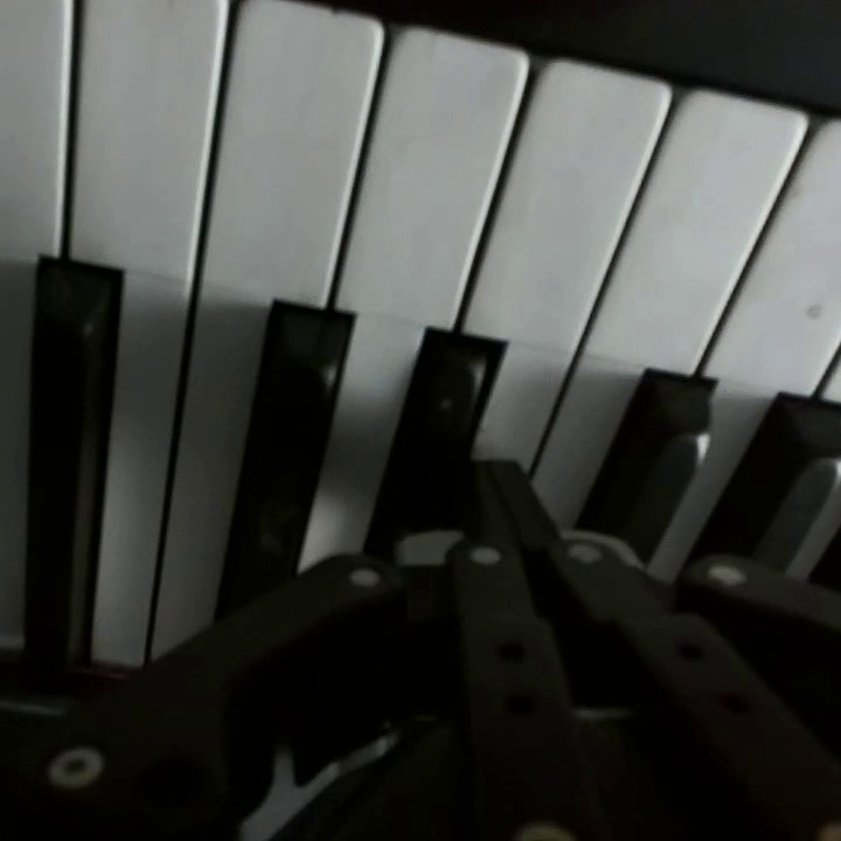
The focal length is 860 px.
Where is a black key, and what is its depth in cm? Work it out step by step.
Pixel: (440, 408)
Edges: (395, 437), (469, 457)
Size in pixels = √((469 - 395)² + (457 - 437)²) = 77 px
True size ≈ 1.5 cm
Distance from the camera = focal length · true size / size in pixels = 860 · 1.5 / 77 = 16.8 cm
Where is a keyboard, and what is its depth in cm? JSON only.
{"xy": [300, 153], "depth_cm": 13.9}
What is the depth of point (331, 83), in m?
0.134
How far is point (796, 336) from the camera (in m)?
0.151
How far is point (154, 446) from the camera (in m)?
0.166
